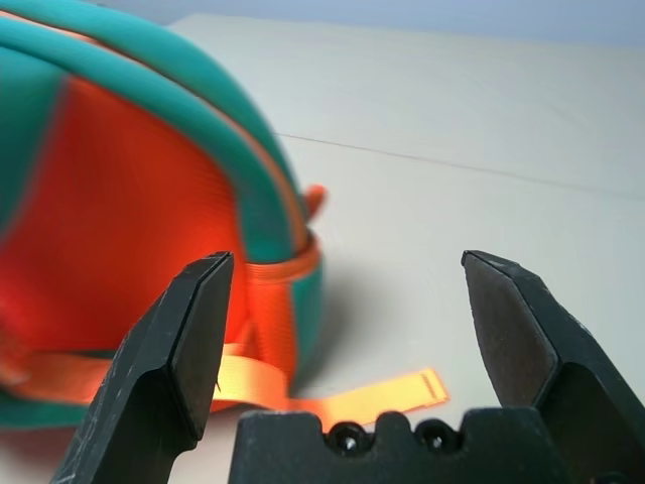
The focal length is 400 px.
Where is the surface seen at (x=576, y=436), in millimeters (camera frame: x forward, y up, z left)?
(77, -38, -51)

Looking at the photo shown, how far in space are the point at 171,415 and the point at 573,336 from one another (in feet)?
0.281

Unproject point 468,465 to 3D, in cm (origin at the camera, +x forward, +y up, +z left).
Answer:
(5.5, -3.1, -2.1)

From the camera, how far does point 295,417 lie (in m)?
0.063

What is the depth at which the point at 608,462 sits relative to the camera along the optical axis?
70mm

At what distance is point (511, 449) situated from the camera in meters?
0.057

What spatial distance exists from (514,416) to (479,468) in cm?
1.2

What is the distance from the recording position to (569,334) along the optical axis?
0.082 metres

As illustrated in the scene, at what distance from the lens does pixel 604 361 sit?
0.076 meters

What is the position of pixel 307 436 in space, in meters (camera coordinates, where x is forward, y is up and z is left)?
(0.060, -0.029, 0.001)

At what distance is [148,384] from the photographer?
76mm

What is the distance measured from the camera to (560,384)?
81mm

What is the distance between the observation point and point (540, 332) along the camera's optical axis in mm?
84

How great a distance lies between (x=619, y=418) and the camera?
0.222 feet
